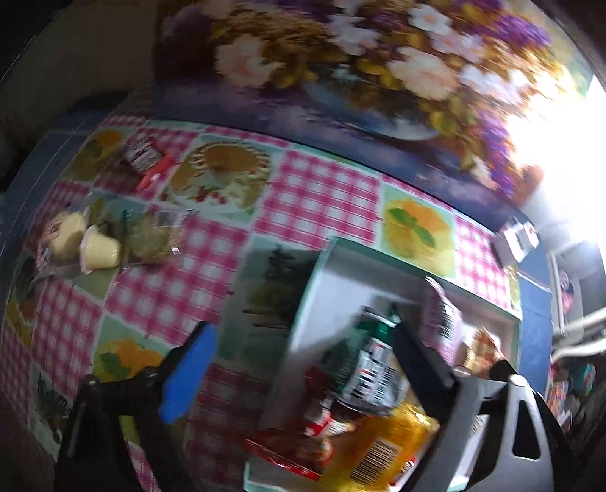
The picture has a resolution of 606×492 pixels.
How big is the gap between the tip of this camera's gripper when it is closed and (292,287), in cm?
7.6

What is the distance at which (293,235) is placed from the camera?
0.731ft

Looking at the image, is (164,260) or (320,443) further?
(164,260)

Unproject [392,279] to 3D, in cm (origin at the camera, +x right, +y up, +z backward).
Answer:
(8.8, -1.8, -21.4)

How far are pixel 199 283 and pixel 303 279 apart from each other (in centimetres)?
9.4

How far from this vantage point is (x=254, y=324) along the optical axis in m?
0.188

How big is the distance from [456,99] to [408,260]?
0.200 metres

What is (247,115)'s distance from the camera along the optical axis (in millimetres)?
250

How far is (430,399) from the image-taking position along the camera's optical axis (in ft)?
0.206

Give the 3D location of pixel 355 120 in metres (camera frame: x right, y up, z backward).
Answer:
(0.062, 0.162, -0.231)

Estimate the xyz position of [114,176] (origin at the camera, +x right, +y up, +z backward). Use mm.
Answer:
(-244, 109, -215)

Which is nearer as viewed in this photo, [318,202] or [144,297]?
[144,297]

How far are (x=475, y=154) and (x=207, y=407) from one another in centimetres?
39.8

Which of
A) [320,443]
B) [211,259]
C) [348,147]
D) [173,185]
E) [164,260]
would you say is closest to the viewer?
[320,443]

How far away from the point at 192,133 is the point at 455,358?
42.7 cm

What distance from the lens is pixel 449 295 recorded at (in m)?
0.211

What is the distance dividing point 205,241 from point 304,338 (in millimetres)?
126

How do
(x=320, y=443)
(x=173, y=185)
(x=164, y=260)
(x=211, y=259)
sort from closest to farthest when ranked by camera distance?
1. (x=320, y=443)
2. (x=164, y=260)
3. (x=211, y=259)
4. (x=173, y=185)

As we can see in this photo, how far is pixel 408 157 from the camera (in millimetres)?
248

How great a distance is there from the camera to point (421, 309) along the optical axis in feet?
0.696

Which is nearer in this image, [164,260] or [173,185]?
[164,260]

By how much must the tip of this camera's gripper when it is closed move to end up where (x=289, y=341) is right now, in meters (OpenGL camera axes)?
(-0.009, -0.024, -0.030)

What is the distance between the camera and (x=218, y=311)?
0.187 meters

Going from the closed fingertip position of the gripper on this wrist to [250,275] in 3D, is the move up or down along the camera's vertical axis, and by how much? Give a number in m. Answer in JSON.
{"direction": "up", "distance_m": 0.021}

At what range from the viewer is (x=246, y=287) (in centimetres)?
19.8

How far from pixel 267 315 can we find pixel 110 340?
0.160 m

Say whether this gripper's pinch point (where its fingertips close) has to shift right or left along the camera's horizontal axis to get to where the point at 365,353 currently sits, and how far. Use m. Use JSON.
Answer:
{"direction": "right", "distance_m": 0.041}
